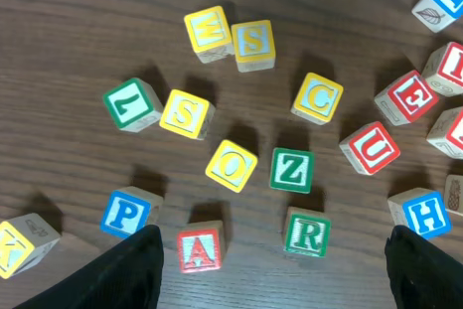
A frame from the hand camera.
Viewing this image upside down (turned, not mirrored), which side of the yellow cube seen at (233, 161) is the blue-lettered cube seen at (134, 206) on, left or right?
Right

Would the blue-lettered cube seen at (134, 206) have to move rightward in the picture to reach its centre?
Yes

